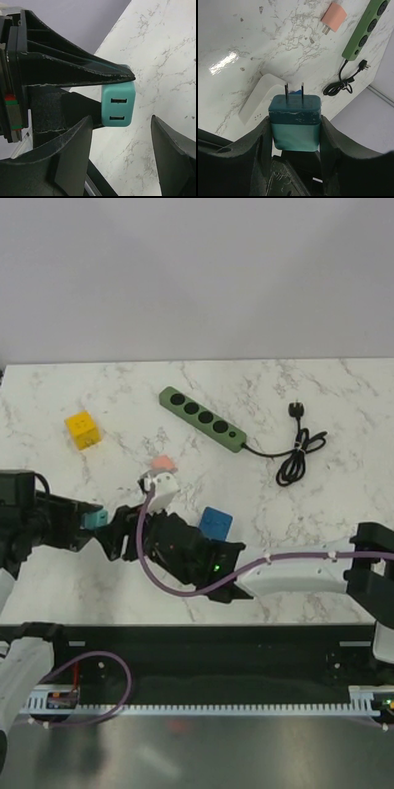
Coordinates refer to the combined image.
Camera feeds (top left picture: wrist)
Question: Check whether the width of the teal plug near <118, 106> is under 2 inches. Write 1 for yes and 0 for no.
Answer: 1

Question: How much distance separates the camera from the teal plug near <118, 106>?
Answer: 14.3 centimeters

